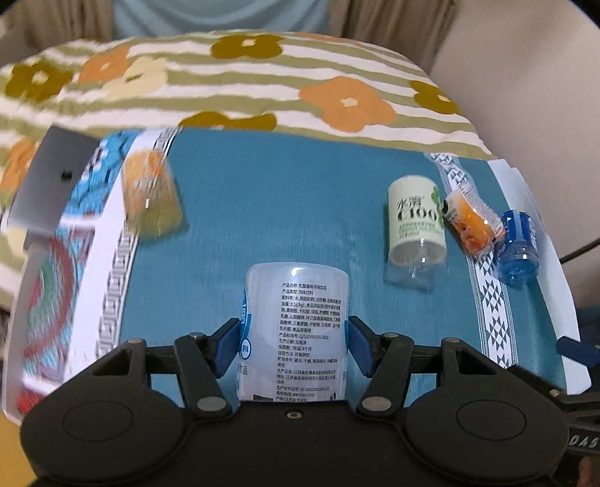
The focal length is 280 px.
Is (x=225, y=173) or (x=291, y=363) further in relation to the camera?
(x=225, y=173)

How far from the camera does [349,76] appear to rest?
76.1 cm

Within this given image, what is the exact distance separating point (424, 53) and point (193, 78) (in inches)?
43.01

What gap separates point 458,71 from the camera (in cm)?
86.6

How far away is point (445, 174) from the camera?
1.209ft

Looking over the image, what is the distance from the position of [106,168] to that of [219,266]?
0.743ft

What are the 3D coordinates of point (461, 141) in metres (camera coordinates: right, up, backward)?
(0.477, 0.341, -0.642)

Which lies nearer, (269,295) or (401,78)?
(269,295)

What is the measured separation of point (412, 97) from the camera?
0.769 meters

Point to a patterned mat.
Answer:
(63, 270)

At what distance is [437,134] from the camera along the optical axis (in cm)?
66.5

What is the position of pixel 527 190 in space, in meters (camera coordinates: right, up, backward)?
(0.392, 0.118, -0.339)

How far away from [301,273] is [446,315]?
0.745ft

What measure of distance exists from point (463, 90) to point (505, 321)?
3.605ft

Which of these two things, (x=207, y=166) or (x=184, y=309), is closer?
(x=184, y=309)

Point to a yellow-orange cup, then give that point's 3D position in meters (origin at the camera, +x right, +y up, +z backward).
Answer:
(149, 195), at (-0.135, 0.061, -0.231)

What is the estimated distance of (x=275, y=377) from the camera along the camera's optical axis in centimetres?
11.4

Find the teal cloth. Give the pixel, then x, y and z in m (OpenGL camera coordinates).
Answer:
(281, 209), at (-0.014, 0.056, -0.304)

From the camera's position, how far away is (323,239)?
294 mm

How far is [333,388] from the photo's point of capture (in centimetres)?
11.8

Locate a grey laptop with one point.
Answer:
(52, 187)
